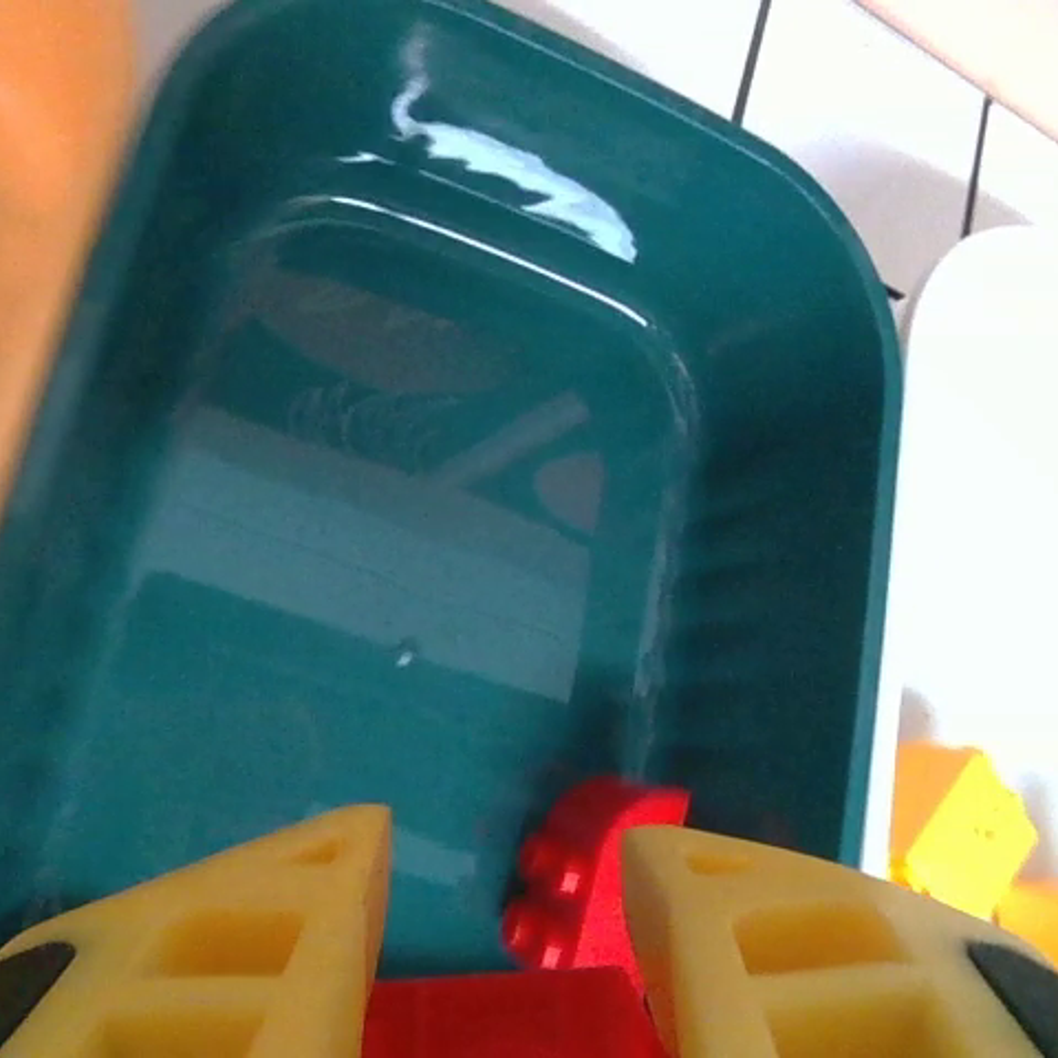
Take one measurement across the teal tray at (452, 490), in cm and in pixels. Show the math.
True size ≈ 16.6 cm
Edges: (15, 481), (867, 761)
Size in pixels = √((867 - 15)² + (761 - 481)²) = 897 px
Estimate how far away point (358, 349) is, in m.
0.215
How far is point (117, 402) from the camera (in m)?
0.164
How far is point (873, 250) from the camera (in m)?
0.289
